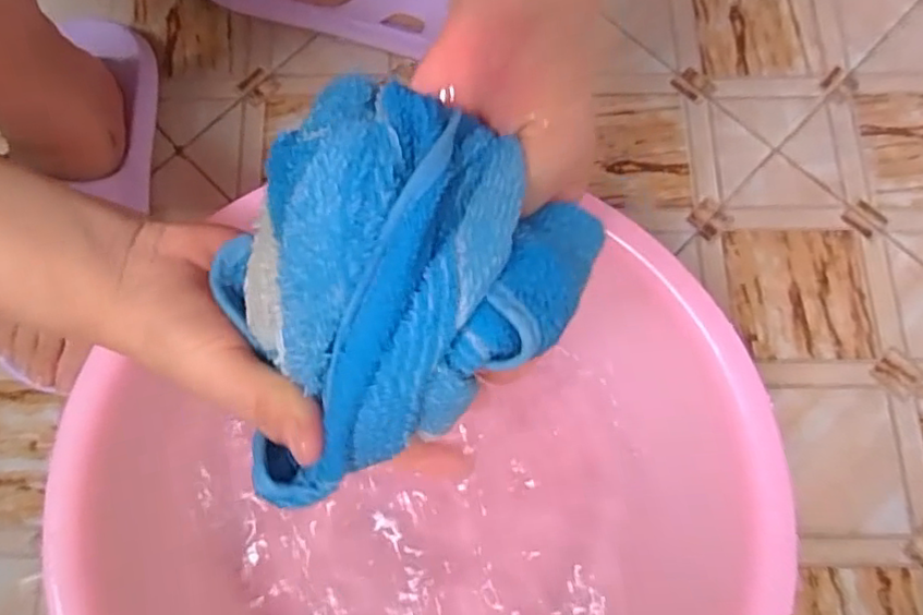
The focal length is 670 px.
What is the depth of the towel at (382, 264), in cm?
21.5
